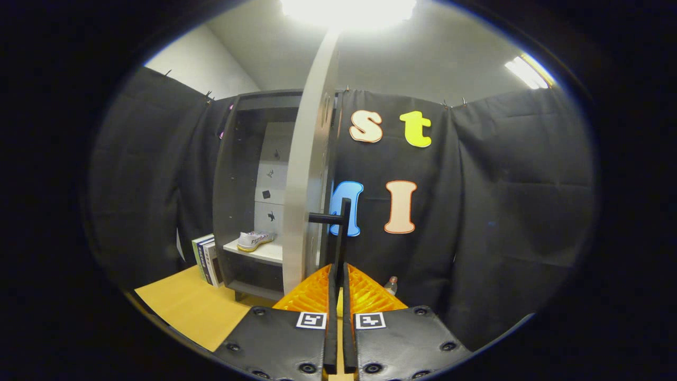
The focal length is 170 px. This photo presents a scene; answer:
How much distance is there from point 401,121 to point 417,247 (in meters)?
0.808

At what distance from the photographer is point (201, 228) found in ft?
2.414

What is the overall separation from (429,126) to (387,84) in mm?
497

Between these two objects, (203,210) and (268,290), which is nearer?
(268,290)

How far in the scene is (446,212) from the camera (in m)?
0.800

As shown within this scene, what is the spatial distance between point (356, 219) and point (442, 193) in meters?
0.485

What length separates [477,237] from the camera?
0.679 meters

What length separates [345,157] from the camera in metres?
0.870

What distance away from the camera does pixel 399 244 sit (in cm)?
85.0

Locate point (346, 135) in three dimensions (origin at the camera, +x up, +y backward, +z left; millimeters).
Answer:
(378, -874, -18)

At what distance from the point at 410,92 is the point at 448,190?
816 mm

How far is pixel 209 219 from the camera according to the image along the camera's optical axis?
750mm

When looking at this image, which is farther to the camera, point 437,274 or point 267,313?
point 437,274

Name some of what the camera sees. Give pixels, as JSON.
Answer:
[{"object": "small bottle", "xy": [391, 286]}, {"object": "dark grey shoe cabinet", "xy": [232, 174]}, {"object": "black bar handle", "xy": [345, 223]}, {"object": "yellow tabletop", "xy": [185, 307]}, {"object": "white shoe", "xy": [255, 239]}]

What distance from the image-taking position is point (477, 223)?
2.254 feet

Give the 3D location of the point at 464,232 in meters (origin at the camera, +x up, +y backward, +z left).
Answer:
(-0.207, -0.716, -0.623)

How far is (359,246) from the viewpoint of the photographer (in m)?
0.859

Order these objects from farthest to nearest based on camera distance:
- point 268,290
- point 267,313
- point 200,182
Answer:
point 200,182 → point 268,290 → point 267,313
